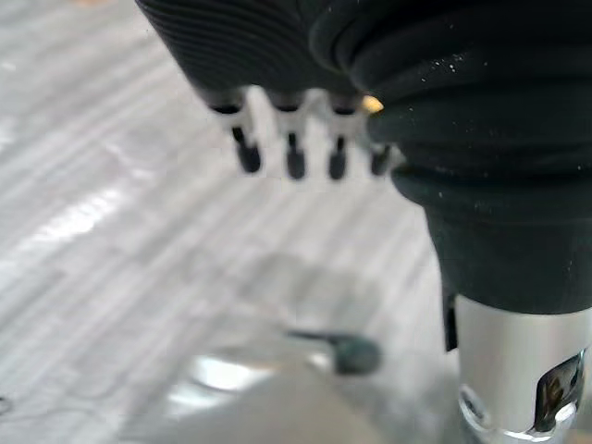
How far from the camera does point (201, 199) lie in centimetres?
53.1

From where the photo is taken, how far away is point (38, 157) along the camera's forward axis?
20.59 inches

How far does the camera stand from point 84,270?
45.5cm

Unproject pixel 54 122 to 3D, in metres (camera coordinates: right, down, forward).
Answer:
(-0.510, -0.222, 0.557)

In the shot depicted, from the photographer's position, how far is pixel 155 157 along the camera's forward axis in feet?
1.818

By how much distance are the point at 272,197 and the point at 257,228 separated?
0.073m

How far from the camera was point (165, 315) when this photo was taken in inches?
17.54

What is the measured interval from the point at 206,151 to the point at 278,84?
54.3 centimetres

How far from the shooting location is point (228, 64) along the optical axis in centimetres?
7.5

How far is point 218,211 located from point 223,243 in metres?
0.066

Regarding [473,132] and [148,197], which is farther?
[148,197]

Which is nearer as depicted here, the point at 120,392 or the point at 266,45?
the point at 266,45

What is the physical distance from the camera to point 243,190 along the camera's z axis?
0.550 m

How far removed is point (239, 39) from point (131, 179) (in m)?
0.562

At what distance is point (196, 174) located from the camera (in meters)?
0.550

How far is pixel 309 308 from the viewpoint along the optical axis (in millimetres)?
483

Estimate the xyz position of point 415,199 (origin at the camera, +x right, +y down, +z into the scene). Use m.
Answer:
(0.025, -0.007, 0.061)

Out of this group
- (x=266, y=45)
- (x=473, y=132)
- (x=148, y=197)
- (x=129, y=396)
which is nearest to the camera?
(x=473, y=132)

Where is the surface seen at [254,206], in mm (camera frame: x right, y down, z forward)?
(-98, -48, 539)

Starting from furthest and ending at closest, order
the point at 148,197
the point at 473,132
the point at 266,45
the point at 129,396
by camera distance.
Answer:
the point at 148,197 → the point at 129,396 → the point at 266,45 → the point at 473,132

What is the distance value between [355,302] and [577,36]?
0.489 metres

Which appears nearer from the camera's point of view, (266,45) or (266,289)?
(266,45)

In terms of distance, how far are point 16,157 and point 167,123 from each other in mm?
281
